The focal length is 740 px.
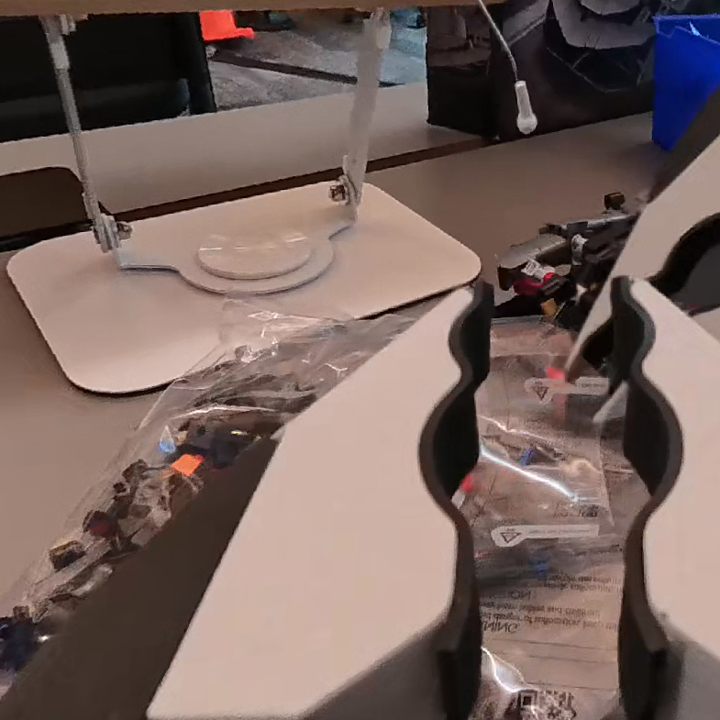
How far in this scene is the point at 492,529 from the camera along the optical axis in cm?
28.0

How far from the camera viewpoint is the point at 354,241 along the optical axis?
48.0 centimetres

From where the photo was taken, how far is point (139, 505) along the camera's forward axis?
297mm

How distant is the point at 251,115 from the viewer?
682 mm

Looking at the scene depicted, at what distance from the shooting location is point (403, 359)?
110 mm

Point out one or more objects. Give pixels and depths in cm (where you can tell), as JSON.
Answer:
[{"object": "white book stand", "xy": [246, 275], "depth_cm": 43.7}, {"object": "blue bin", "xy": [699, 75]}, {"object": "partly built dark model", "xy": [560, 256]}]
